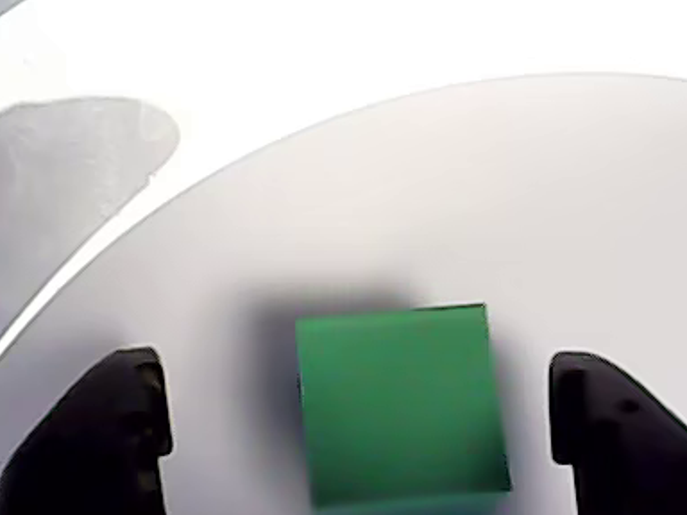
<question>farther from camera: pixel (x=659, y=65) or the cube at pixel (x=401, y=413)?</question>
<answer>Pixel (x=659, y=65)</answer>
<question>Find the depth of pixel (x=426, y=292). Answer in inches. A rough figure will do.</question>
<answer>5 inches</answer>
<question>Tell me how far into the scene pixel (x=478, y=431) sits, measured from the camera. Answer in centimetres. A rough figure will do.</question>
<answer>10 centimetres</answer>
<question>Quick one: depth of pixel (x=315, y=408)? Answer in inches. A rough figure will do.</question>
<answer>4 inches</answer>
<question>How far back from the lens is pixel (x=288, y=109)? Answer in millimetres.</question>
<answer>126 millimetres</answer>
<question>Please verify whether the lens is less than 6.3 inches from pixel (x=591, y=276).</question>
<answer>Yes</answer>
